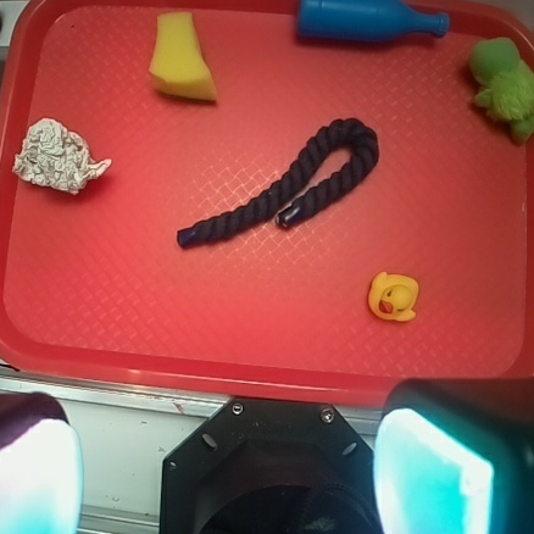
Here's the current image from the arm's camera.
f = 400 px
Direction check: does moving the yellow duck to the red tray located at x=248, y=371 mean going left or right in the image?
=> left
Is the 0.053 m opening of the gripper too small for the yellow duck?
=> nope
